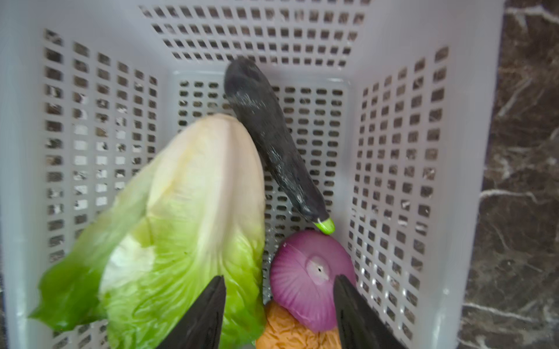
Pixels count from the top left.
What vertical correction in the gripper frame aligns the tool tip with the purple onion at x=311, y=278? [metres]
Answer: down 0.046 m
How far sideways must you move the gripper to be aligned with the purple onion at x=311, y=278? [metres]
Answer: right 0.028 m
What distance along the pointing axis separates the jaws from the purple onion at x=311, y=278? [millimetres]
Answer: approx. 39 mm
